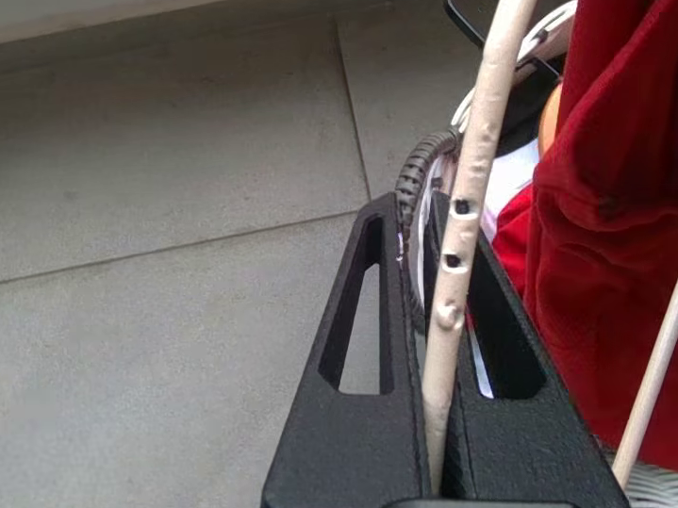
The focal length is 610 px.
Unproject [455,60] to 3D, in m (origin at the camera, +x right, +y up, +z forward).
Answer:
(0.142, 0.235, 0.734)

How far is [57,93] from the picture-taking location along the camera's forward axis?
73.7cm

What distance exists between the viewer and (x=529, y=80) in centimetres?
42.2

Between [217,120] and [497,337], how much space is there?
68.2 centimetres

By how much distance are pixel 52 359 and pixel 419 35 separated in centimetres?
58.6

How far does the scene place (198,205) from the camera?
0.736 meters

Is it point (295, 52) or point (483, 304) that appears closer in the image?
point (483, 304)

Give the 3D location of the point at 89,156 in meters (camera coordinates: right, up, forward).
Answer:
(-0.298, 0.117, 0.737)

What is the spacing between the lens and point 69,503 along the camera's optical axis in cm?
73.9

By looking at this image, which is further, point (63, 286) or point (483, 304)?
point (63, 286)

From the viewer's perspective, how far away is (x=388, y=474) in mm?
71

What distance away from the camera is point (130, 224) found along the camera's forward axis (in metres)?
0.737

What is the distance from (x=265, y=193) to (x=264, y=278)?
0.332ft

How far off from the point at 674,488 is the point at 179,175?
587 millimetres

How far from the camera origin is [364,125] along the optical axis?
734mm

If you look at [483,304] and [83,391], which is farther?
[83,391]

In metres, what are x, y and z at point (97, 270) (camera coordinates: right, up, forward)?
(-0.287, -0.018, 0.737)

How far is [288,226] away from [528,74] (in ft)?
1.255

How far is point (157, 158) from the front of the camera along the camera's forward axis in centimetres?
73.6

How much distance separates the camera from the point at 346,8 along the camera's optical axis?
2.410ft
